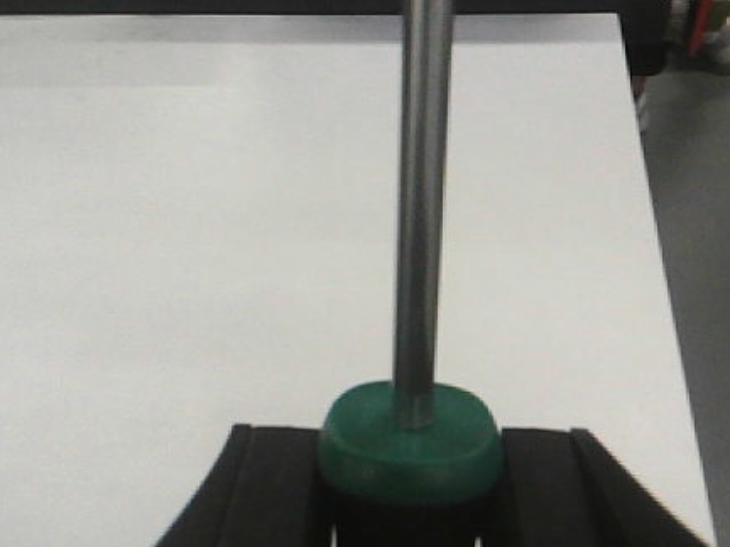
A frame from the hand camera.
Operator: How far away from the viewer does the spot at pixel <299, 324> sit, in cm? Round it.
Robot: 61 centimetres
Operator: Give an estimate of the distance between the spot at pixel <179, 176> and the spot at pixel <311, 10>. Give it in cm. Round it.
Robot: 30 centimetres
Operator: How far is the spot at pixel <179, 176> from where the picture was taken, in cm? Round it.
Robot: 75 centimetres
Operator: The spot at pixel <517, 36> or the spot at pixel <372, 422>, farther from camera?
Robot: the spot at pixel <517, 36>
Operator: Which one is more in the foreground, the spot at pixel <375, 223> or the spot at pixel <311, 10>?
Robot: the spot at pixel <375, 223>
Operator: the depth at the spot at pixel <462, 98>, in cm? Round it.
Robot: 79 centimetres
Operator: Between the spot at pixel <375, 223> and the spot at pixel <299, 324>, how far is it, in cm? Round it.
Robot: 12 centimetres
